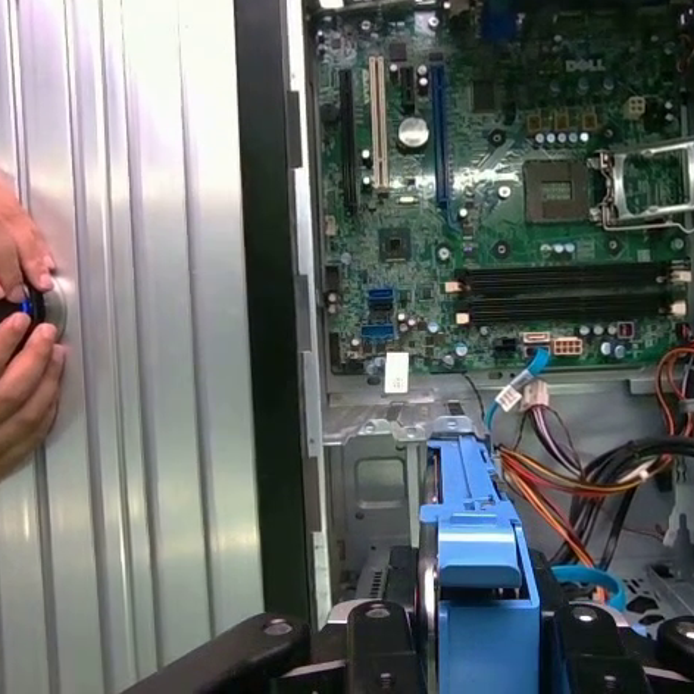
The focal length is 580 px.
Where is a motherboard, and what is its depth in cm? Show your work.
Position in the image: (478, 190)
Opposite edges: (498, 17), (507, 367)
Apparent size = √((507 - 498)² + (367 - 17)²) = 350 px
Physical size ≈ 23.4 cm
Depth = focal length × physical size / apparent size = 580 × 23.4 / 350 = 38.8 cm
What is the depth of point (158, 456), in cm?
41.6
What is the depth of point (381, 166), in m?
0.38
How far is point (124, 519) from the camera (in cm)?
41.8
